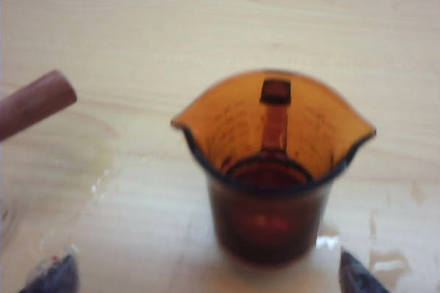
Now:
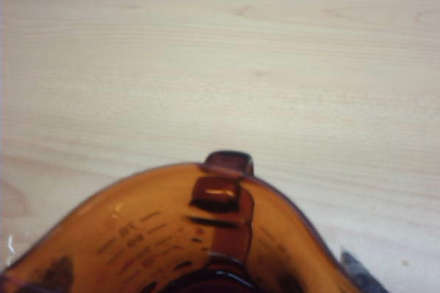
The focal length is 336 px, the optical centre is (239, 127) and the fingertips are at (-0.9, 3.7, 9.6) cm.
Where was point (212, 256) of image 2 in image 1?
[264, 145]
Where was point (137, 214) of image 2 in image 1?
[233, 100]
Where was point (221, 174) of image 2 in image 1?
[280, 77]
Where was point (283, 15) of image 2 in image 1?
[289, 2]
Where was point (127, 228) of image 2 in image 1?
[227, 109]
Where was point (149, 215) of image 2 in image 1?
[239, 102]
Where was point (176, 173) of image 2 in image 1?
[253, 76]
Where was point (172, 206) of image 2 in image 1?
[250, 97]
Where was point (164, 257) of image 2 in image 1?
[239, 138]
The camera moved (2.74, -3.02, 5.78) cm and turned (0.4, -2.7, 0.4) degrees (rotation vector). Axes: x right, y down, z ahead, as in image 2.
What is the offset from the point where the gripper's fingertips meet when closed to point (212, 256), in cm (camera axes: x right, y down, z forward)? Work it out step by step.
Same point in image 1: (264, 145)
Lens distortion: small
Corrected for the turn = (264, 145) rotated by (-0.4, 2.7, -0.4) degrees = (280, 147)
Shift in y = 147 - 256 = -109 px
Pixels from centre = 147 - 127 = 20 px
Depth = (focal length × move down - pixels from centre × move ahead) / shift = (336 × (-3.02) - 20 × 5.78) / (-109) = (-1014.72 - 115.6) / (-109) = -1130.32 / (-109) = 10.4 cm
Right of the camera = (x - centre x) × depth / focal length = (212 - 239) × 10.4 / 336 = -0.8 cm
Down from the camera = (y - centre y) × depth / focal length = (256 - 127) × 10.4 / 336 = 4.0 cm
Offset = (right, down, depth) - fingertips = (-0.8, 4.0, 10.4) - (-0.9, 3.7, 9.6) = (0.1, 0.3, 0.8) cm
Between the fingers? maybe
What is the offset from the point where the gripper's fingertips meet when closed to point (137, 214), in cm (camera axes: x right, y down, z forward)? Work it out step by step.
Same point in image 1: (233, 100)
Lens distortion: small
Corrected for the turn = (233, 100) rotated by (-0.4, 2.7, -0.4) degrees = (249, 102)
Shift in x = 249 - 137 = 112 px
Pixels from centre = 249 - 239 = 10 px
Depth = (focal length × move right - pixels from centre × move ahead) / shift = (336 × 2.74 - 10 × 5.78) / 112 = (920.64 - 57.8) / 112 = 862.84 / 112 = 7.7 cm
Right of the camera = (x - centre x) × depth / focal length = (137 - 239) × 7.7 / 336 = -2.3 cm
Down from the camera = (y - centre y) × depth / focal length = (214 - 127) × 7.7 / 336 = 2.0 cm
Offset = (right, down, depth) - fingertips = (-2.3, 2.0, 7.7) - (-0.9, 3.7, 9.6) = (-1.4, -1.7, -1.9) cm
Between the fingers? no
